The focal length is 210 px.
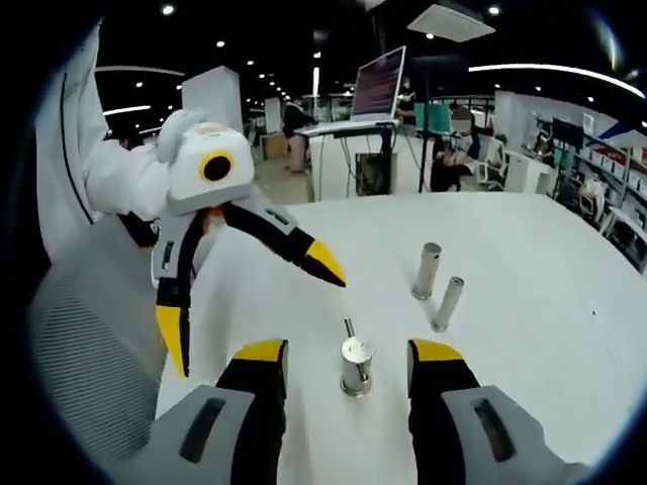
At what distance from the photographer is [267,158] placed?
4655 millimetres

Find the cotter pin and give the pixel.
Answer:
(348, 328)

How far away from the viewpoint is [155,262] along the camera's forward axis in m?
0.118

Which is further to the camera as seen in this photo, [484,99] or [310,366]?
[484,99]

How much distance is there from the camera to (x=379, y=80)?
0.512m

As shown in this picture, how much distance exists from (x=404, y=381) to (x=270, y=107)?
5.738 meters

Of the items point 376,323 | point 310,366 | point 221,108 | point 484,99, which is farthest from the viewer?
point 484,99

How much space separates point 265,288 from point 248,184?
0.140 metres

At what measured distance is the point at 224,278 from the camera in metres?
0.280

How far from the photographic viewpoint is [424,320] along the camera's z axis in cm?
20.3

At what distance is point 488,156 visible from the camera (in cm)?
220.5

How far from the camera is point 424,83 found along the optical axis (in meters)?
1.275

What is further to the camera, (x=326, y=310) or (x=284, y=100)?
(x=284, y=100)

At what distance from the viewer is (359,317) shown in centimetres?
21.6

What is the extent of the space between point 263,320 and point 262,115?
5603 millimetres

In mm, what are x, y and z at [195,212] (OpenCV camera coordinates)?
(-120, -30, 153)

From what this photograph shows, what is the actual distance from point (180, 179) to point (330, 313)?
0.191 meters

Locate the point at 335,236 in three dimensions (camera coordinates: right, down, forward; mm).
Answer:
(-2, -17, 356)
